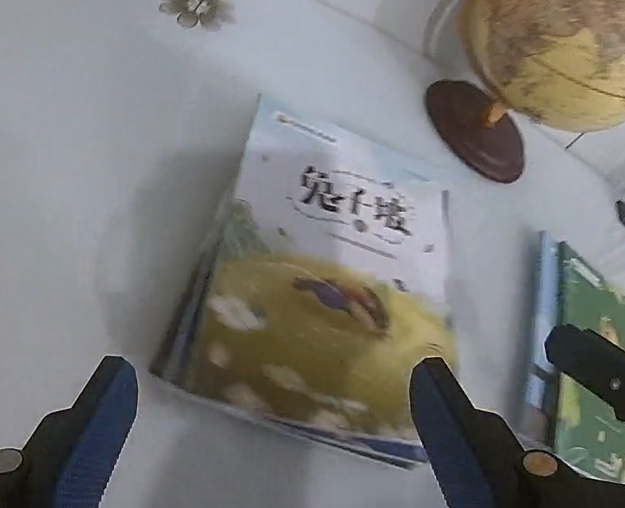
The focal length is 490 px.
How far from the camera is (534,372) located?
0.354 metres

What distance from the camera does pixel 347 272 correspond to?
1.001 ft

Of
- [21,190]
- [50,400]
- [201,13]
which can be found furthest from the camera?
[201,13]

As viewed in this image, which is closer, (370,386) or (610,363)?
(610,363)

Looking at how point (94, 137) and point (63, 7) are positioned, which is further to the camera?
point (63, 7)

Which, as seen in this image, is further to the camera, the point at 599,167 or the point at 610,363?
the point at 599,167

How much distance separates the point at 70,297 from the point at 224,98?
0.201m

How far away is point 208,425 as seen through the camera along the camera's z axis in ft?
0.803

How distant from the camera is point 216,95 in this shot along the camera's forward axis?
0.364m

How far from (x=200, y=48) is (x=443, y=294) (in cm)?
28.2

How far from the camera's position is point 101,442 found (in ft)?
0.289

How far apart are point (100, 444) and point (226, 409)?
15.6cm

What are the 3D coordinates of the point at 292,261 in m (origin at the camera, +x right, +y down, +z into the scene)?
(-0.012, 0.004, 0.290)

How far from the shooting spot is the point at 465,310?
0.371 metres

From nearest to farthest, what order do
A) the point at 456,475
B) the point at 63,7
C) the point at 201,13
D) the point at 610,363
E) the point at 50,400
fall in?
the point at 456,475 < the point at 610,363 < the point at 50,400 < the point at 63,7 < the point at 201,13

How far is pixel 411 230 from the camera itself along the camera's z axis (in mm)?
349

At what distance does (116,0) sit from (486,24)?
13.01 inches

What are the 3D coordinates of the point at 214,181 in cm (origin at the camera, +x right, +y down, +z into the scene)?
(-6.6, -4.9, 32.3)

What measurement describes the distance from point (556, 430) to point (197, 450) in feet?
0.870

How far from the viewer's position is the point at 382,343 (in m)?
0.290

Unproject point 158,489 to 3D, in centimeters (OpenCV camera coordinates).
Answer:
(-7.5, 12.0, 21.7)

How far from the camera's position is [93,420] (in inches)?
3.38

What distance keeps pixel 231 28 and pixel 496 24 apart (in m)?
0.240
